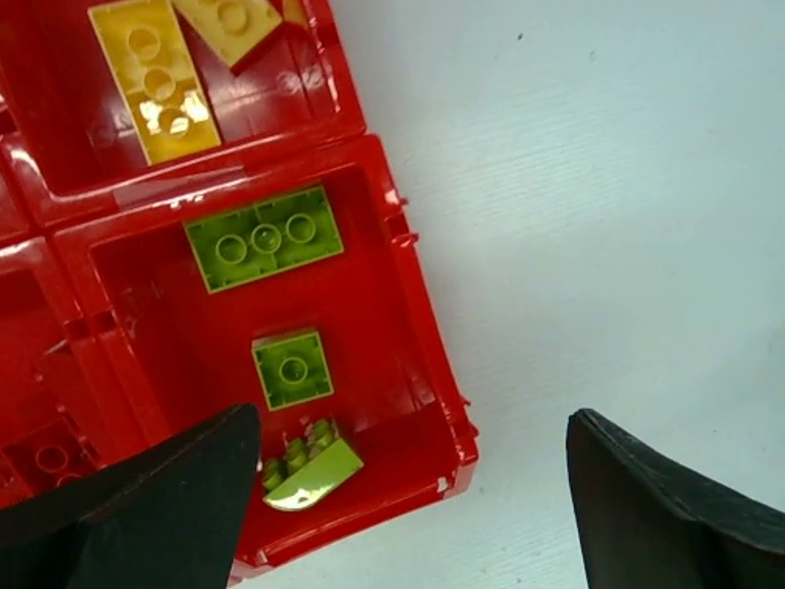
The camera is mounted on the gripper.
**The arm must reach the green brick @ column 286, row 232, starting from the yellow lego @ column 137, row 30; which direction across the image is that, right or left? Return JSON.**
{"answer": "right"}

**With the camera's leftward direction counted as positive, is the sideways correction the gripper needs to line up with the green brick @ column 286, row 232 negative or positive? Return JSON.**
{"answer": "positive"}

**After spinning the image half a turn, is the yellow lego @ column 137, row 30 on the left-hand side? Return JSON.**
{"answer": "no"}

**Treating the image as a 2D array with row 0 at the bottom, is the green brick @ column 286, row 232 in a lower-numbered row than the yellow lego @ column 137, row 30? Return JSON.**
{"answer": "yes"}

